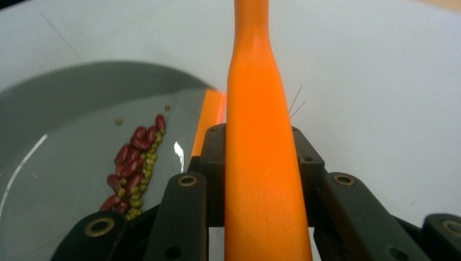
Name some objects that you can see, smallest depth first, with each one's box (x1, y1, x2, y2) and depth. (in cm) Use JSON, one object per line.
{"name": "red kidney bean", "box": [115, 200, 130, 214], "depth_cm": 14.5}
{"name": "red kidney bean", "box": [100, 195, 122, 211], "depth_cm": 14.6}
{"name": "red kidney bean", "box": [126, 173, 144, 197], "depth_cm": 15.3}
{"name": "red kidney bean", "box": [107, 174, 122, 192], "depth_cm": 15.5}
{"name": "red kidney bean", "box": [122, 158, 144, 179], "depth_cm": 15.7}
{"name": "red kidney bean", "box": [115, 164, 125, 176], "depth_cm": 16.1}
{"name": "red kidney bean", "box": [127, 148, 141, 162], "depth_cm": 16.5}
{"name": "red kidney bean", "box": [114, 144, 132, 164], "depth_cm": 16.8}
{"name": "red kidney bean", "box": [130, 137, 150, 151], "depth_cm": 16.8}
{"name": "red kidney bean", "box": [146, 126, 157, 144], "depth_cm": 17.3}
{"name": "red kidney bean", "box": [132, 126, 147, 140], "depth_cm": 17.4}
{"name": "red kidney bean", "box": [155, 114, 166, 132], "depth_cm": 18.1}
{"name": "gray plate", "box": [0, 63, 208, 261], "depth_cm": 18.2}

